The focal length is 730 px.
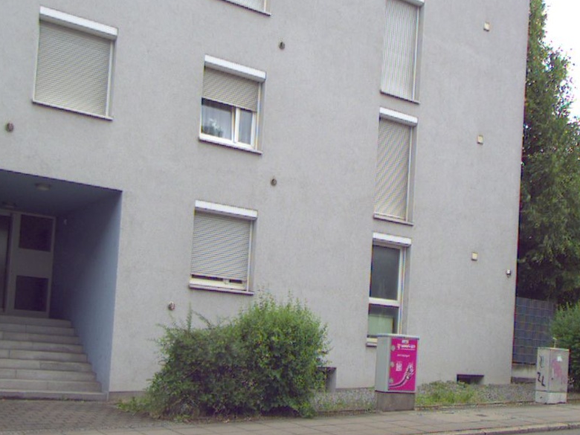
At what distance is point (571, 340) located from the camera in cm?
1715

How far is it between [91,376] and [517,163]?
13264 mm

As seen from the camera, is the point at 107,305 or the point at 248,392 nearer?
the point at 248,392

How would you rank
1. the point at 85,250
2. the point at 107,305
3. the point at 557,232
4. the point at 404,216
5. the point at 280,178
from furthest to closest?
the point at 557,232 > the point at 404,216 > the point at 280,178 > the point at 85,250 > the point at 107,305

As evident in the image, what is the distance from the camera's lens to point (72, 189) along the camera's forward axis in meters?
13.8

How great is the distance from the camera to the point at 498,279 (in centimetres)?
1893

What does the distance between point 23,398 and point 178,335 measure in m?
2.84

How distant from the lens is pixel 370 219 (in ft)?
54.5

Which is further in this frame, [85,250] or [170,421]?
[85,250]

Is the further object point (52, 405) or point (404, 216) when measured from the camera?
point (404, 216)

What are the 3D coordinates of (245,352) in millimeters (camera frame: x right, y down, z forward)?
(-711, 2021, 11310)

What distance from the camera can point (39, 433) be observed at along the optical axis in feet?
28.8

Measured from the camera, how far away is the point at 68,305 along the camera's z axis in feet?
48.2

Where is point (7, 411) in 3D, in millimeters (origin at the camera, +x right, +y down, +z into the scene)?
(-4089, 2683, 10097)

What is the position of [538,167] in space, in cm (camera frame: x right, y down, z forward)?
(659, -121, 2042)

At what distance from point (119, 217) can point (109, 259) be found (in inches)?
30.0

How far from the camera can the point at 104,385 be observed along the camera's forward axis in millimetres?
12620

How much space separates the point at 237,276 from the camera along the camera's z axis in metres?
14.7

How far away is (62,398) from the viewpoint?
11644 mm

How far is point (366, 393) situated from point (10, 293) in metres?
8.06

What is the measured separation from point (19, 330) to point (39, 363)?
3.67 feet

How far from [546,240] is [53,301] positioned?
1274 cm

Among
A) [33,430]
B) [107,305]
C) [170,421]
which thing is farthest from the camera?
[107,305]
